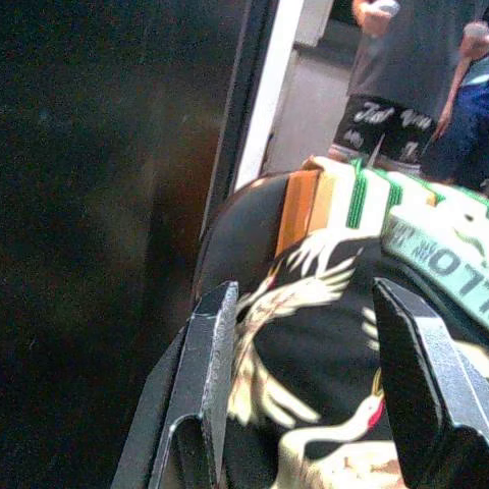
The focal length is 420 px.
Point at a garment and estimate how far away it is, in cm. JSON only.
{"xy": [374, 121], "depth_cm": 115.2}
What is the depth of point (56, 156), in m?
0.154
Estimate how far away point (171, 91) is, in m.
0.224
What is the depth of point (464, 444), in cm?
6.6
